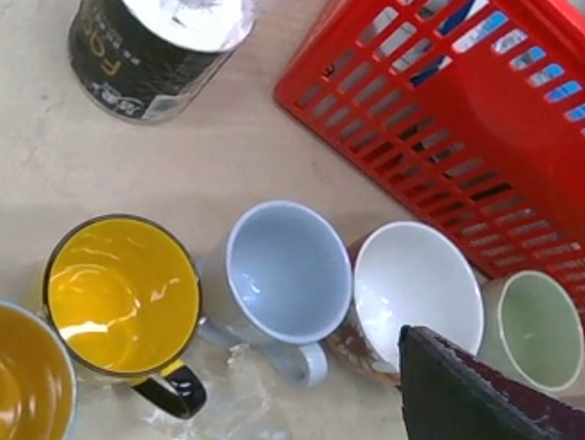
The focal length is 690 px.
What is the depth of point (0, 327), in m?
0.322
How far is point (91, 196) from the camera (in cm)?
46.8
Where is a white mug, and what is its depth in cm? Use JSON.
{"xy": [279, 275], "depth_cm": 45.8}
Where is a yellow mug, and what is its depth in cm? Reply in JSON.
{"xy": [121, 293], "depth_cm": 43.4}
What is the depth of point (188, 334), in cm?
37.8
